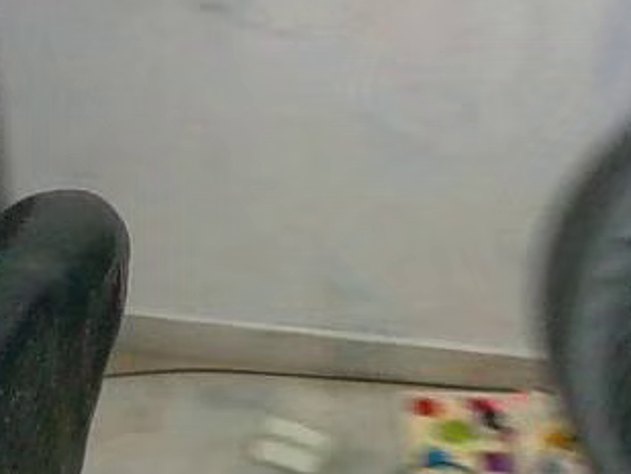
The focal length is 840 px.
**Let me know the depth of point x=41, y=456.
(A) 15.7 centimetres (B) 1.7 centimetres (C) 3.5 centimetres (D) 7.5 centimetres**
D

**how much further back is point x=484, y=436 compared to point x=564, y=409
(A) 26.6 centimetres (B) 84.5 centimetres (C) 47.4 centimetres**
B

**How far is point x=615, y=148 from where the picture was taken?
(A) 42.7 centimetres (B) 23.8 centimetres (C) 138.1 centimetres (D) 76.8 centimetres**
A

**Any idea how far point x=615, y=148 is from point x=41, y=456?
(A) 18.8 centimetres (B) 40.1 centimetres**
B

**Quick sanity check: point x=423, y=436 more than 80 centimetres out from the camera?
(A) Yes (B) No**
A

